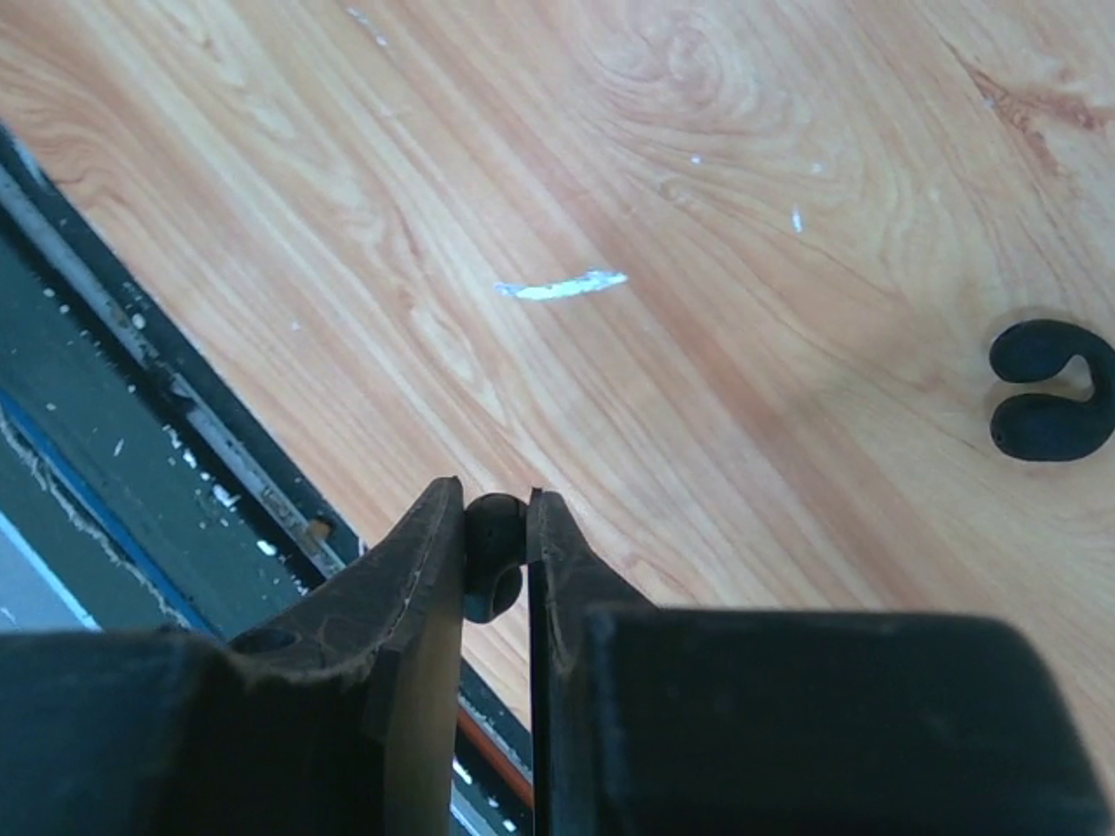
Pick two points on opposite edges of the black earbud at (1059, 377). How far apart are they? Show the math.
True size ≈ 2.6 cm
Endpoints: (1059, 321), (1059, 460)
Apparent size = 460 - 321 = 139 px
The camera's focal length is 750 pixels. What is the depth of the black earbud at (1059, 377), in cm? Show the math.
Depth = focal length · true size / apparent size = 750 · 2.6 / 139 = 14.0 cm
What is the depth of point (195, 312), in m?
0.237
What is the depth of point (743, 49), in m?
0.148
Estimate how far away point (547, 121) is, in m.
0.169
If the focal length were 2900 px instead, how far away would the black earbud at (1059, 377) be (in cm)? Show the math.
Depth = focal length · true size / apparent size = 2900 · 2.6 / 139 = 54.2 cm
